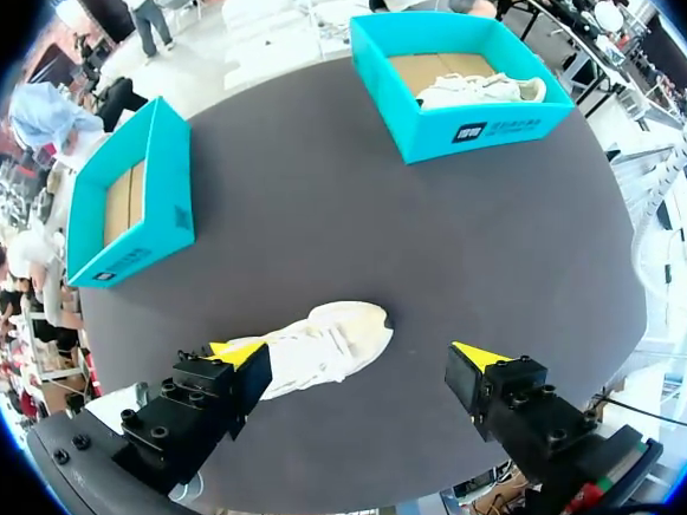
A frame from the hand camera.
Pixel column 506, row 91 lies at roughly 28.6 cm from the camera.
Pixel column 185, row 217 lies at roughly 39.0 cm from the camera.
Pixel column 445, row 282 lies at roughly 37.0 cm from the camera.
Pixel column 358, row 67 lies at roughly 41.2 cm from the camera.
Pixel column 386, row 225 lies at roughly 38.9 cm from the camera.
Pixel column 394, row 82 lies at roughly 28.5 cm from the camera.
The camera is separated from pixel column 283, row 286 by 39.0 cm.
